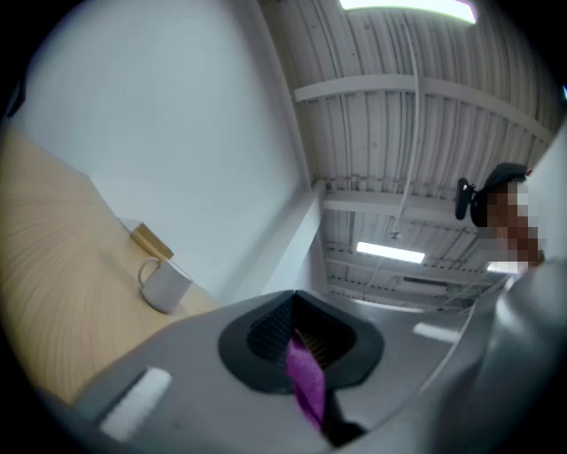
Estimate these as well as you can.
the surface at <342, 177> depth: 6.5ft
the surface at <315, 274> depth: 10.7ft
the surface at <345, 261> depth: 10.6ft
the surface at <259, 202> depth: 4.1ft
the surface at <300, 239> depth: 5.2ft
the surface at <262, 201> depth: 4.2ft
the surface at <350, 212> z distance from camera: 7.9ft
the surface at <350, 212> distance from the surface at <262, 201>: 5.9ft
